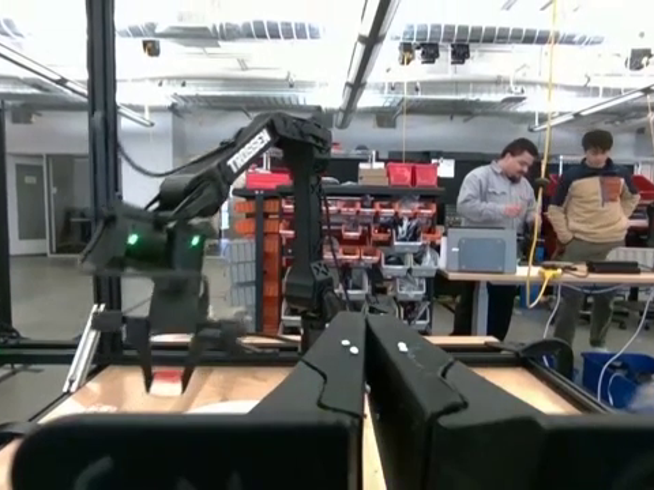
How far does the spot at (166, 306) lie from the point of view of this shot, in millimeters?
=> 527 mm
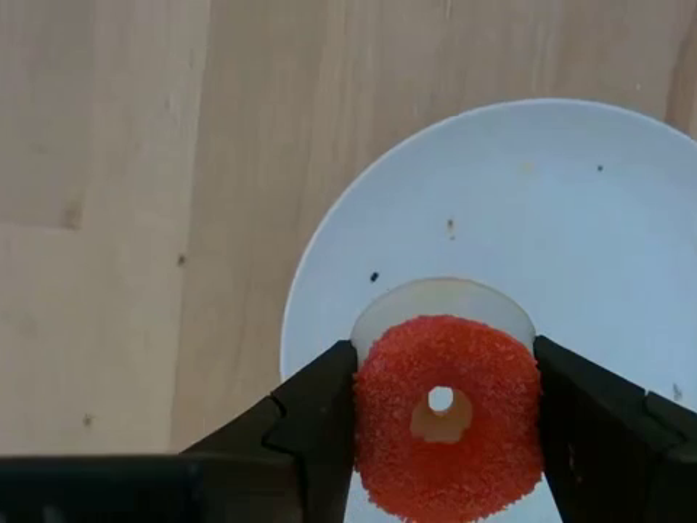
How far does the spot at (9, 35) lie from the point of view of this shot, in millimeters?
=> 197 mm
